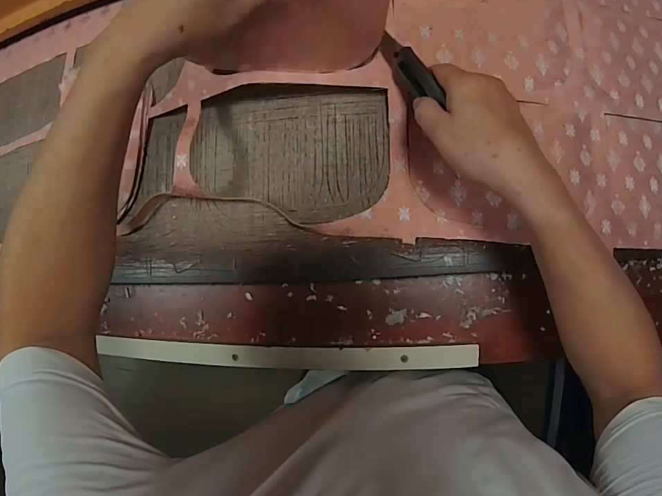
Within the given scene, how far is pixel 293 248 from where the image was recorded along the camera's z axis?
0.435m

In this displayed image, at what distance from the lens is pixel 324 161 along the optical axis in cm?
42.7

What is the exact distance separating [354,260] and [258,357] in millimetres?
146

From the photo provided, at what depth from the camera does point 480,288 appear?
42.5 cm

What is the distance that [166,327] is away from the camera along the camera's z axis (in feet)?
1.573

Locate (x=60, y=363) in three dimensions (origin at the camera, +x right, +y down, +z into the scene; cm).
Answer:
(-16.9, 7.3, 22.3)

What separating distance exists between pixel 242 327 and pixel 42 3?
0.537 meters

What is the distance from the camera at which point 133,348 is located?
0.488m

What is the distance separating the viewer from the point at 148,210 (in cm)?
45.0

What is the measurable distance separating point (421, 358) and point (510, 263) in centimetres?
13.5

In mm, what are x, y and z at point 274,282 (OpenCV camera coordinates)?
(-60, 37, 457)

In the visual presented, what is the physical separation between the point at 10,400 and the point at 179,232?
10.73 inches

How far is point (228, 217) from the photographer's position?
1.443 ft

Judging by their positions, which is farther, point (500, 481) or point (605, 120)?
point (605, 120)

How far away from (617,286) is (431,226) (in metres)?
0.189

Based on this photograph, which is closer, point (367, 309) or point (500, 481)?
point (500, 481)

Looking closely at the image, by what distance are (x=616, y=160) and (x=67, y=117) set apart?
0.494 meters

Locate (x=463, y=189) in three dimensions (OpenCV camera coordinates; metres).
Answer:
(0.129, -0.056, 0.401)

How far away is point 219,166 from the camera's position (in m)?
0.444

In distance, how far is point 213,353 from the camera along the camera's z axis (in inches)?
18.18
